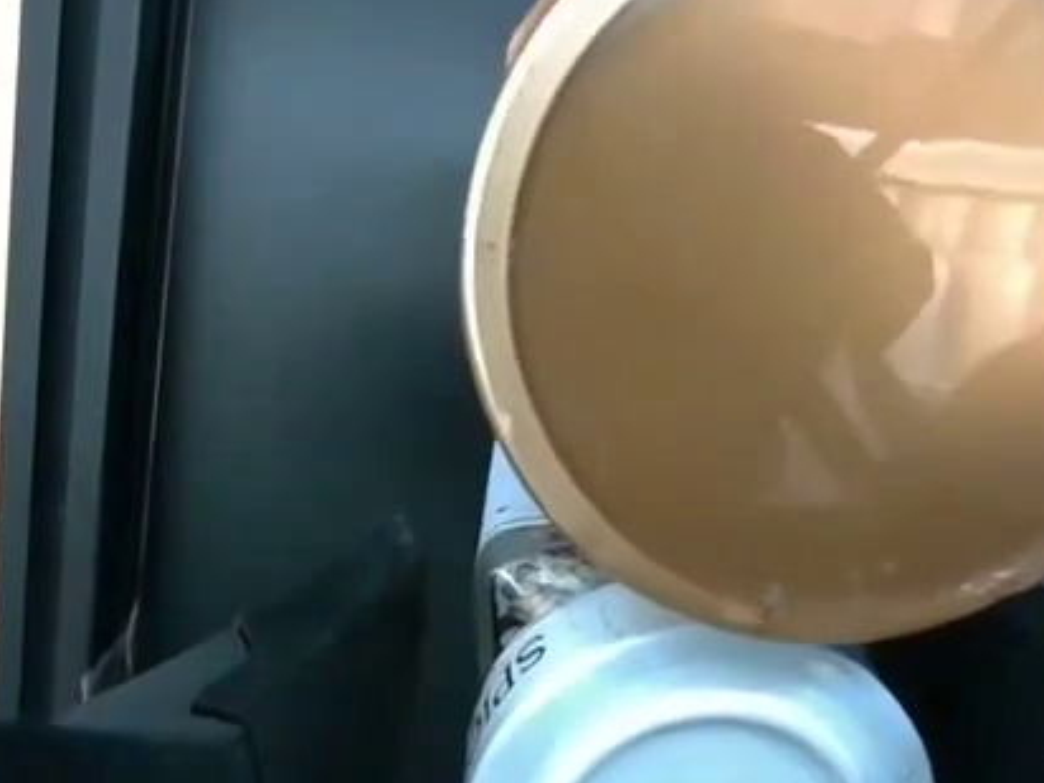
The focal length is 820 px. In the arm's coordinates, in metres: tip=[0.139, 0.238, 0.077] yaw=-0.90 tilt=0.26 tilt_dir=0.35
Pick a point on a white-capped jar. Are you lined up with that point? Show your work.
White-capped jar: pixel (695, 753)
Going straight down, the gripper lands at: (638, 562)
Gap right in the picture ~ -0.001 m
Gap up in the picture ~ -0.007 m
Picture right, in the arm's axes = (cos(yaw), sin(yaw)) = (cos(-0.90), sin(-0.90)) = (0.622, -0.783)
Picture up, in the arm's axes = (-sin(yaw), cos(yaw)) = (0.783, 0.622)
Move = gap right * picture right + gap up * picture up = -0.001 * (0.622, -0.783) + (-0.007) * (0.783, 0.622) = (-0.006, -0.004) m
Goal = tip + move = (0.139, 0.238) + (-0.006, -0.004) = (0.133, 0.234) m
Distance to move = sqrt((-0.006)**2 + (-0.004)**2) = 0.007 m
Lined up (within 0.02 m)? 0.007 < 0.02, so yes
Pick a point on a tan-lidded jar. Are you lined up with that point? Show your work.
Tan-lidded jar: pixel (834, 285)
Going straight down, the gripper lands at: (638, 562)
Gap right in the picture ~ 0.008 m
Gap up in the picture ~ 0.034 m
Picture right, in the arm's axes = (cos(yaw), sin(yaw)) = (cos(-0.90), sin(-0.90)) = (0.622, -0.783)
Picture up, in the arm's axes = (-sin(yaw), cos(yaw)) = (0.783, 0.622)
Move = gap right * picture right + gap up * picture up = 0.008 * (0.622, -0.783) + 0.034 * (0.783, 0.622) = (0.032, 0.015) m
Goal = tip + move = (0.139, 0.238) + (0.032, 0.015) = (0.171, 0.253) m
Distance to move = sqrt(0.032**2 + 0.015**2) = 0.035 m
Lined up (within 0.02 m)? 0.035 >= 0.02, so no
